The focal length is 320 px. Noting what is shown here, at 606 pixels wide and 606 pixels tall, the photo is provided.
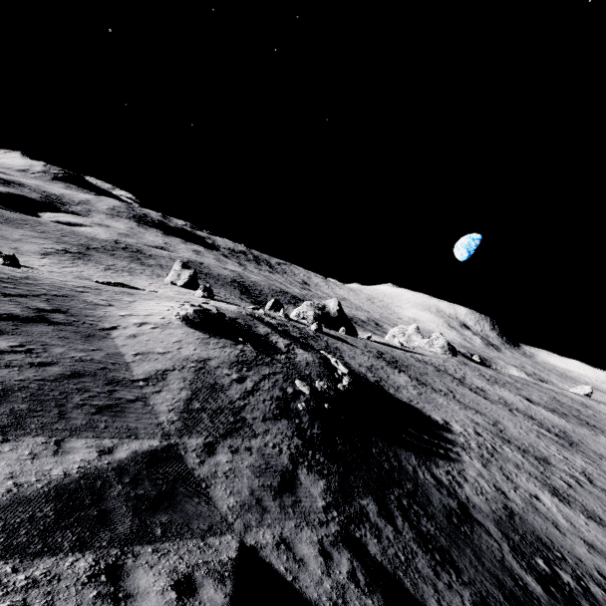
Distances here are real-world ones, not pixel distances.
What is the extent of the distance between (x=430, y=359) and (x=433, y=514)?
187 feet

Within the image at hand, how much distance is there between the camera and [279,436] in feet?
43.6

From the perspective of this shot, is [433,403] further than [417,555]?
Yes

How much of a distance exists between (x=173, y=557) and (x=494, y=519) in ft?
51.7

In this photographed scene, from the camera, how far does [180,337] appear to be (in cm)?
1759

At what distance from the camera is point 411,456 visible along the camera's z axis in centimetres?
1776

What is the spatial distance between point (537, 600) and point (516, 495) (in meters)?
9.50

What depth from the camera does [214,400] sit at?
13292 mm

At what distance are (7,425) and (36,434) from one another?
617 mm

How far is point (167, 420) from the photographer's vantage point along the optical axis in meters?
10.7

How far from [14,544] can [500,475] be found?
80.6 feet

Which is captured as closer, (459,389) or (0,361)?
(0,361)

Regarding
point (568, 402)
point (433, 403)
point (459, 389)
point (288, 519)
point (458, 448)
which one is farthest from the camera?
point (568, 402)

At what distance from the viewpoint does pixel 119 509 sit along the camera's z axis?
5.97 m

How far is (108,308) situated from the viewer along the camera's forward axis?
18.8 meters

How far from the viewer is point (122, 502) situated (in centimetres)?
618

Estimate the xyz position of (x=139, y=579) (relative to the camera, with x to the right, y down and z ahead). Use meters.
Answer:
(-2.37, 4.01, 4.55)

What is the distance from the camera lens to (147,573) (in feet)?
15.6

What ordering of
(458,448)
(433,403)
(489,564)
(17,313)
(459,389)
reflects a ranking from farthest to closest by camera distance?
(459,389) > (433,403) > (458,448) > (17,313) > (489,564)

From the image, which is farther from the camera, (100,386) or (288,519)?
(100,386)

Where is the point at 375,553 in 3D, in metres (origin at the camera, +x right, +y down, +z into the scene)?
(2.03, 7.10, 9.02)

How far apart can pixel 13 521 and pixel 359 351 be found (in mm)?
40302

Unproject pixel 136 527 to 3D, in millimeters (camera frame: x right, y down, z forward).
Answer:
(-3071, 4140, 5779)
